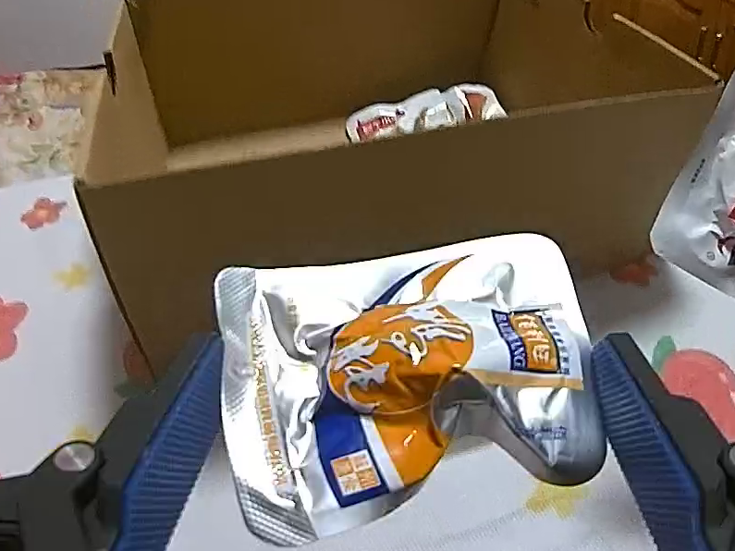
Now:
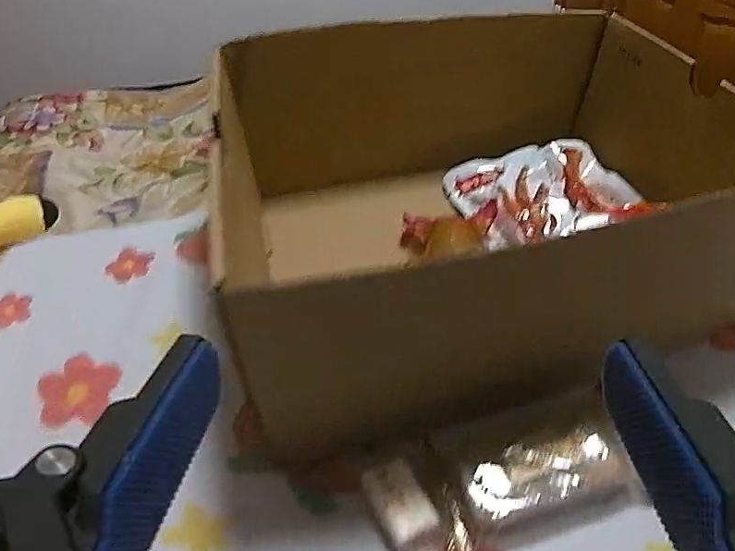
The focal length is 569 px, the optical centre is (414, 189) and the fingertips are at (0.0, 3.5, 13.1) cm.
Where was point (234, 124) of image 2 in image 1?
[135, 69]
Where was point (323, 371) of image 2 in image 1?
[185, 276]
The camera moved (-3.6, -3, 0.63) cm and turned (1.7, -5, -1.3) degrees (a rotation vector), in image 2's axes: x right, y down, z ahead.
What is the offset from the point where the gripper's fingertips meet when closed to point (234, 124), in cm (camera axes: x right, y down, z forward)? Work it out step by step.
Same point in image 1: (135, 69)
Lens distortion: too large to triangulate
Estimated depth ~ 34.2 cm
Right of the camera ~ -11.3 cm
Down from the camera ~ -4.1 cm
Offset = (right, down, depth) - fingertips = (-11.3, -4.1, 34.2) - (0.0, 3.5, 13.1) = (-11.3, -7.6, 21.1) cm
If I closed now, would that point be between the fingertips? no
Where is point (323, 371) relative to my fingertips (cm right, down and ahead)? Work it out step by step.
Same point in image 1: (185, 276)
Lens distortion: too large to triangulate
Estimated depth ~ 20.5 cm
Right of the camera ~ -3.5 cm
Down from the camera ~ 6.8 cm
Offset = (right, down, depth) - fingertips = (-3.5, 6.8, 20.5) - (0.0, 3.5, 13.1) = (-3.5, 3.3, 7.4) cm
If I closed now, would that point be between the fingertips? no
